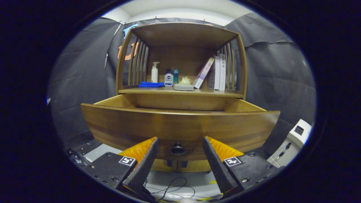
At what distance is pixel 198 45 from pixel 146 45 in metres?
0.376

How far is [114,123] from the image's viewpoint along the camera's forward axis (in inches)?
5.55

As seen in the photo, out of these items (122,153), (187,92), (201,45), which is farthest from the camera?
(201,45)

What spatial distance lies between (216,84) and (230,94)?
0.610ft

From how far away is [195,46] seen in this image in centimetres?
56.4

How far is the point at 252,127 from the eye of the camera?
0.488ft

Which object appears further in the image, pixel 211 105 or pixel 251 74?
pixel 251 74

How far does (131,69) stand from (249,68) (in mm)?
1100

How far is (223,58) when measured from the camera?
0.455 metres

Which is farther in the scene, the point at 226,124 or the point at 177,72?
the point at 177,72

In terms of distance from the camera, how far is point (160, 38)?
419mm

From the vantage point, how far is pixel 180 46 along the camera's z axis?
1.838 feet

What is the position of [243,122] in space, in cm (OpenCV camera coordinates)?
(11.7, 4.3, 14.4)

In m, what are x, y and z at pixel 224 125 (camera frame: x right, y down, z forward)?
(0.073, 0.047, 0.144)

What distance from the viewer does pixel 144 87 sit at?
0.489 meters

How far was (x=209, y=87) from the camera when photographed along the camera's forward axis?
595 millimetres

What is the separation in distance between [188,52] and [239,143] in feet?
2.301
